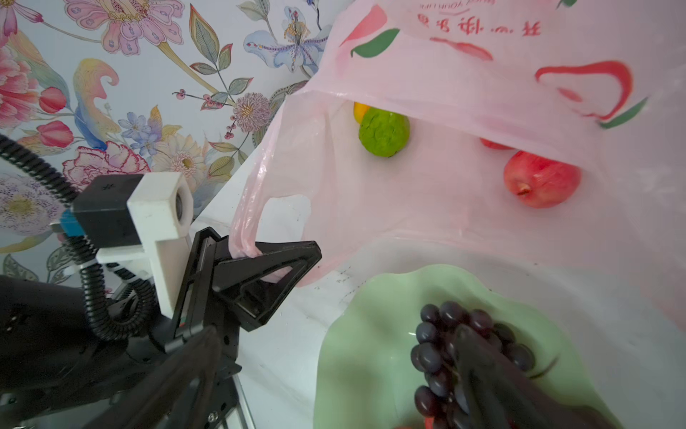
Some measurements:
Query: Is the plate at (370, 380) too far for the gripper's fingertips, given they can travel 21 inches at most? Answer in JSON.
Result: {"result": false}
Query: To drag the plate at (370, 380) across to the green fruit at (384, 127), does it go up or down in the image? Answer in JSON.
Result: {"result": "up"}
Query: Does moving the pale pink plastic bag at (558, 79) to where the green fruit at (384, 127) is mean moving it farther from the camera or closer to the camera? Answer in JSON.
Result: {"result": "farther"}
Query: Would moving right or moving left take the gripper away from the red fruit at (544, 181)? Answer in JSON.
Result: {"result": "left"}
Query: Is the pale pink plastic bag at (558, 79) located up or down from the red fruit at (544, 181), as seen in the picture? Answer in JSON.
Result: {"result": "up"}
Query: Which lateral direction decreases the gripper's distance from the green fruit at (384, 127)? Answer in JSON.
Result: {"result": "right"}
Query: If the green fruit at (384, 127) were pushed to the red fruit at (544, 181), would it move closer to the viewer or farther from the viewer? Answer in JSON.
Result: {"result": "closer"}
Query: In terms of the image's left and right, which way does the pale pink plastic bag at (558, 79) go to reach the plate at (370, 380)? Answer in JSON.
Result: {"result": "left"}
